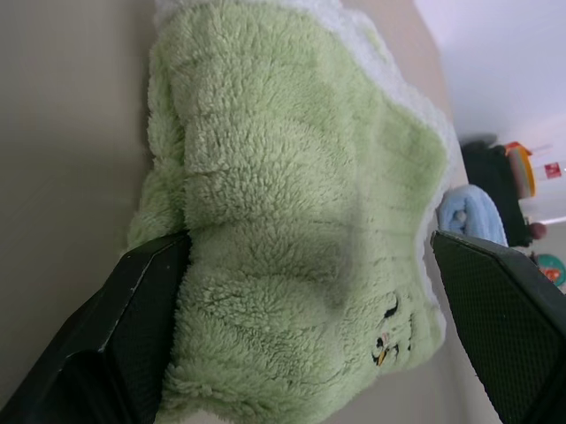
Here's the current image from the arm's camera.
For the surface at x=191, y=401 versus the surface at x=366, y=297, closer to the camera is the surface at x=191, y=401.
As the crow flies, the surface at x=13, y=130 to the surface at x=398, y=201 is 13.5 cm.
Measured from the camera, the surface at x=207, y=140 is 8.3 cm away.
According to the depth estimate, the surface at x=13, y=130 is 7.0 cm from the camera.
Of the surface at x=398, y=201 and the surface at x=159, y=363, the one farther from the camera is the surface at x=398, y=201.
